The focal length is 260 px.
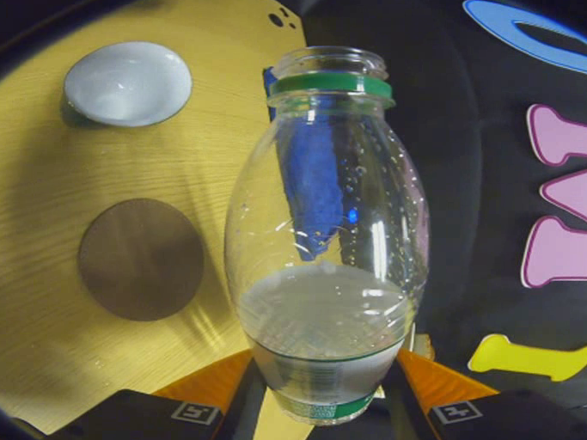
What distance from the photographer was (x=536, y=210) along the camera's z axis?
0.257 m

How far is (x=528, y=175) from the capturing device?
0.839 feet

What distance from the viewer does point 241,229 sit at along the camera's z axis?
81mm

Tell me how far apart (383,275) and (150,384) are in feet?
0.623

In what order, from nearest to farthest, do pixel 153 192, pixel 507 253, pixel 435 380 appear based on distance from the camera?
pixel 435 380 < pixel 153 192 < pixel 507 253

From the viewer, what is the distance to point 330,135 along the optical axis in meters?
0.071

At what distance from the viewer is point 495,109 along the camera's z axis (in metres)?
0.254

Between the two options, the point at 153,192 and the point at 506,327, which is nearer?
the point at 153,192

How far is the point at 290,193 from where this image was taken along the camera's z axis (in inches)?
2.83

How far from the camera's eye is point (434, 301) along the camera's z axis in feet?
1.350

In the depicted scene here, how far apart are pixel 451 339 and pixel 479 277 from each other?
0.175 meters

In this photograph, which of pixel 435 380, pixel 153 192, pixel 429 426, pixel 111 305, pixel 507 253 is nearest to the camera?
pixel 429 426

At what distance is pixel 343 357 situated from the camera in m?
0.077

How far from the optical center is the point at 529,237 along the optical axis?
0.894 ft

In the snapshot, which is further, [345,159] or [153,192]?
[153,192]

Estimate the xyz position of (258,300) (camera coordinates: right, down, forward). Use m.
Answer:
(-0.012, 0.029, 0.080)

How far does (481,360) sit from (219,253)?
54.1 centimetres

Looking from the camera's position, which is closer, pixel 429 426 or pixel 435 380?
pixel 429 426

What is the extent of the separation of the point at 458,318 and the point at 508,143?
376mm

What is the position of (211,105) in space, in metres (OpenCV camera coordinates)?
(-0.080, -0.129, 0.213)

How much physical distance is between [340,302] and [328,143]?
5.3 centimetres

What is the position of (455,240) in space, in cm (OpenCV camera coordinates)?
(26.2, 2.7, 36.3)

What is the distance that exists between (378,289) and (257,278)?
3.8 cm
